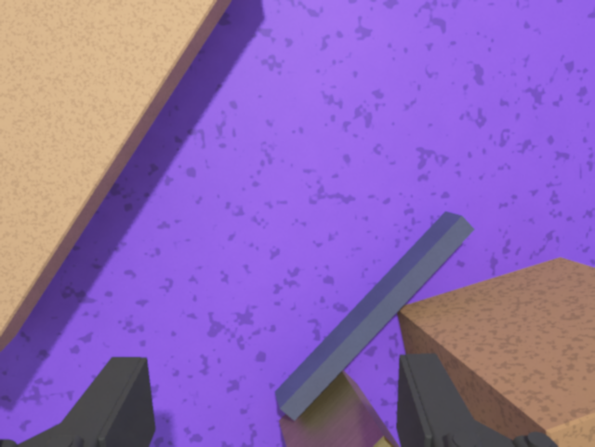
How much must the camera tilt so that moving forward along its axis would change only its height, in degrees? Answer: 14
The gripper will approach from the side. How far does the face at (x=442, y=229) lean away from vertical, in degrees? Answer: 1
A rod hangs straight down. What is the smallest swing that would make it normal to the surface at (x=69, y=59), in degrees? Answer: 0
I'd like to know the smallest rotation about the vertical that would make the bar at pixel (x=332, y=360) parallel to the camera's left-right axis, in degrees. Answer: 45
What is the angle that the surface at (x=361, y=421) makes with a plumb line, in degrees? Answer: 0
